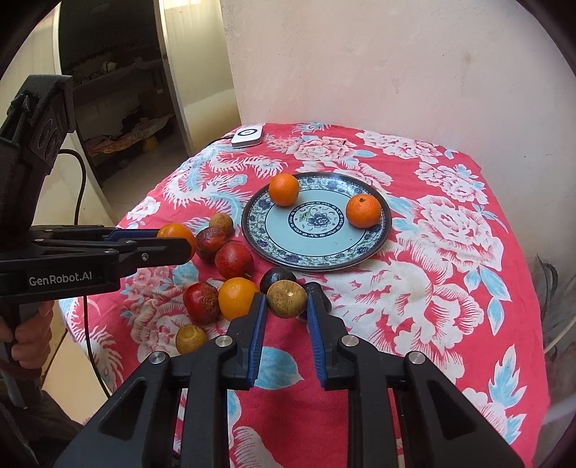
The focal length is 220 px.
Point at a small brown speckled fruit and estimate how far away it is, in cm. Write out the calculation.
Location: (287, 298)
Opposite edges: (286, 280), (286, 318)
Size in the image = 318 − 280 = 38 px
Actual size ≈ 2.2 cm
Distance = focal length × actual size ÷ size in the image = 220 × 2.2 ÷ 38 = 12.7 cm
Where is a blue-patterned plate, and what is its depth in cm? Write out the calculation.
Location: (310, 234)
Opposite edges: (242, 222), (391, 222)
Size in the image = 391 − 242 = 149 px
Actual size ≈ 14.6 cm
Distance = focal length × actual size ÷ size in the image = 220 × 14.6 ÷ 149 = 21.6 cm
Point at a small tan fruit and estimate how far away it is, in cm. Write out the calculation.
Location: (220, 220)
Opposite edges: (211, 216), (234, 229)
Size in the image = √((234 − 211)² + (229 − 216)²) = 26 px
Actual size ≈ 2.6 cm
Distance = focal length × actual size ÷ size in the image = 220 × 2.6 ÷ 26 = 22.0 cm
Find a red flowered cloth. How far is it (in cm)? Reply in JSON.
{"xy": [446, 289], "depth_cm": 15.1}
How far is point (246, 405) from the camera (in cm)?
11.2
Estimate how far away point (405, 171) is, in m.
0.290
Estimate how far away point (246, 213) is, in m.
0.226
